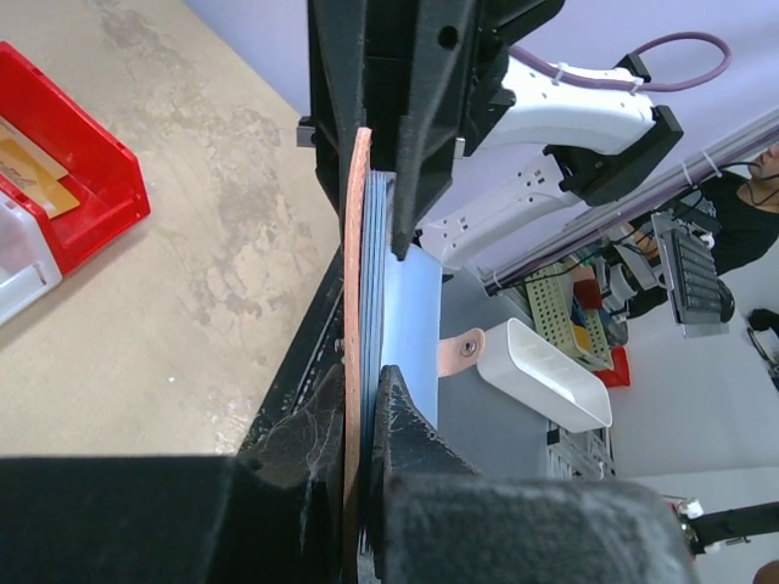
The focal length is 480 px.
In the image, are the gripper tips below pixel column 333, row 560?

no

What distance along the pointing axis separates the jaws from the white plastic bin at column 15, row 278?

about 0.186 meters

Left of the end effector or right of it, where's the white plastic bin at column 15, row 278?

left

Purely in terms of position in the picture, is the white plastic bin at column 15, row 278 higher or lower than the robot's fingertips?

higher

